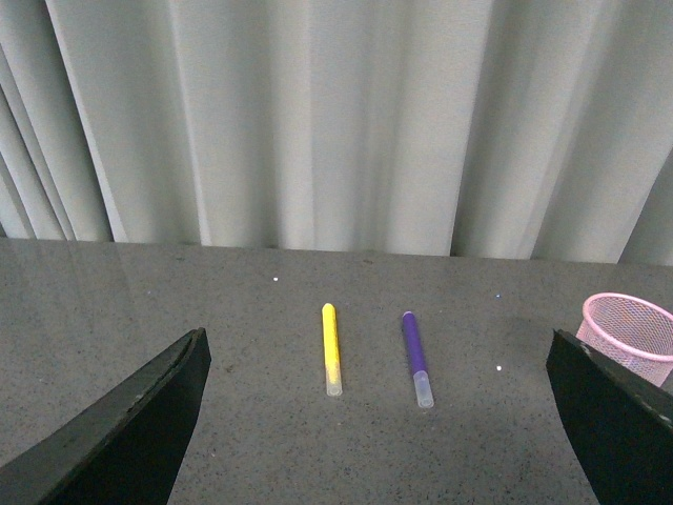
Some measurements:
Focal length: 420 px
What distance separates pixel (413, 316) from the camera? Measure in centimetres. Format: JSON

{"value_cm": 53.2}

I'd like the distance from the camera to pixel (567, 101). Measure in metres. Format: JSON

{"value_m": 0.519}

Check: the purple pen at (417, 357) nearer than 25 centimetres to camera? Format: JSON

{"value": false}

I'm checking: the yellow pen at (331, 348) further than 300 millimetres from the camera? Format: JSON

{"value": true}

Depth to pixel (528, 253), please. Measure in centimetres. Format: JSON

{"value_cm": 67.5}

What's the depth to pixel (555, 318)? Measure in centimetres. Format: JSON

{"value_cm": 53.6}

